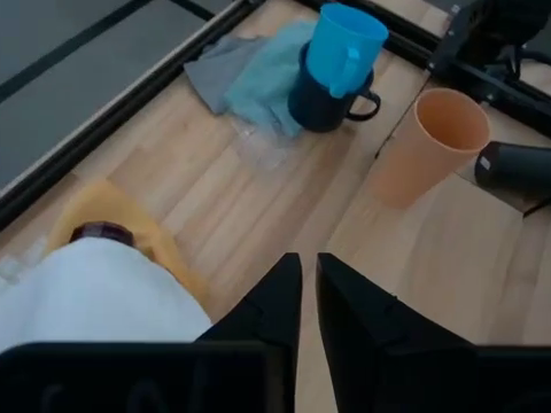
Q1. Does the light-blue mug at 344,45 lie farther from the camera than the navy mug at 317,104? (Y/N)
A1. N

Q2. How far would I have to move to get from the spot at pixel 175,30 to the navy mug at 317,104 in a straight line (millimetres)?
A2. 1637 millimetres

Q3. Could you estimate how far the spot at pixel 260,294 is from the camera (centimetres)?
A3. 7.7 centimetres

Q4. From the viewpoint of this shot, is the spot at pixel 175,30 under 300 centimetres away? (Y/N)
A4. Y

